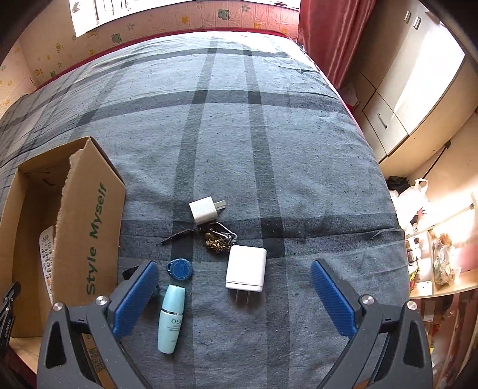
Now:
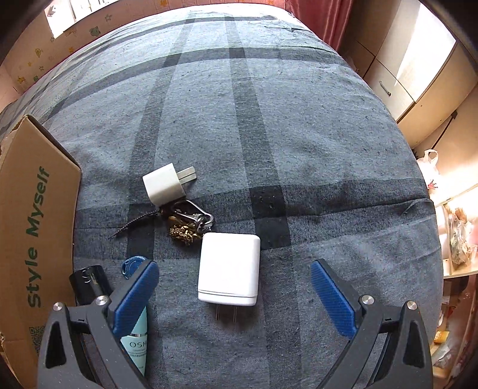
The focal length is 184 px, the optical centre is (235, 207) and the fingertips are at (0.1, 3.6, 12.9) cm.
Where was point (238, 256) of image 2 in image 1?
[253, 261]
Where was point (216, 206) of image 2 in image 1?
[238, 228]
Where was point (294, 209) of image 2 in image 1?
[288, 233]
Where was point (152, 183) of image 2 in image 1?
[197, 209]
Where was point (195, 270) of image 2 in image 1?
[221, 269]
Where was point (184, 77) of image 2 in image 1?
[212, 118]
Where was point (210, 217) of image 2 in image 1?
[235, 235]
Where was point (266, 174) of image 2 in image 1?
[272, 209]
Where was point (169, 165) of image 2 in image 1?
[209, 198]
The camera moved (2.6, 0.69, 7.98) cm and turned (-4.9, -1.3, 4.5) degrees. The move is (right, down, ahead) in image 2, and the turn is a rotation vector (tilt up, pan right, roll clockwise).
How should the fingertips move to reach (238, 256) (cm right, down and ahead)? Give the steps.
Match in image 1: (253, 261)
Lens distortion: small
With the camera's turn undone = (253, 261) rotated by (4.9, 1.3, -4.5) degrees = (260, 243)
Disparity in x = 260 - 238 = 22 px
Pixels from centre = 260 - 235 = 25 px
Depth = (focal length * move right - pixels from centre * move ahead) / disparity = (184 * 2.6 - 25 * 7.98) / 22 = (478.4 - 199.5) / 22 = 278.9 / 22 = 12.7 cm
Right of the camera = (x - centre x) * depth / focal length = (238 - 235) * 12.7 / 184 = 0.2 cm
Down from the camera = (y - centre y) * depth / focal length = (256 - 207) * 12.7 / 184 = 3.4 cm
Offset = (right, down, depth) - fingertips = (0.2, 3.4, 12.7) - (0.1, 3.6, 12.9) = (0.1, -0.2, -0.2) cm
Would the fingertips close on that exact spot? yes
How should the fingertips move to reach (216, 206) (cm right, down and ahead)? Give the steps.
Match in image 1: (238, 228)
Lens distortion: small
With the camera's turn undone = (238, 228) rotated by (4.9, 1.3, -4.5) degrees = (243, 212)
Disparity in x = 243 - 216 = 27 px
Pixels from centre = 243 - 235 = 8 px
Depth = (focal length * move right - pixels from centre * move ahead) / disparity = (184 * 2.6 - 8 * 7.98) / 27 = (478.4 - 63.84) / 27 = 414.56 / 27 = 15.4 cm
Right of the camera = (x - centre x) * depth / focal length = (216 - 235) * 15.4 / 184 = -1.6 cm
Down from the camera = (y - centre y) * depth / focal length = (206 - 207) * 15.4 / 184 = -0.1 cm
Offset = (right, down, depth) - fingertips = (-1.6, -0.1, 15.4) - (0.1, 3.6, 12.9) = (-1.7, -3.7, 2.5) cm
Would the fingertips close on that exact spot? no
